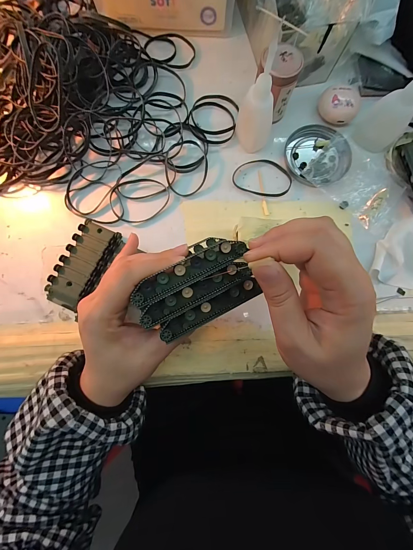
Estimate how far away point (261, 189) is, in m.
0.300
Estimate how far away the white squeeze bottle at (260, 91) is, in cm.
26.3
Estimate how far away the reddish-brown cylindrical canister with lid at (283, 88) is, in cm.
29.1
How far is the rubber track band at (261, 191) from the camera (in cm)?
30.5
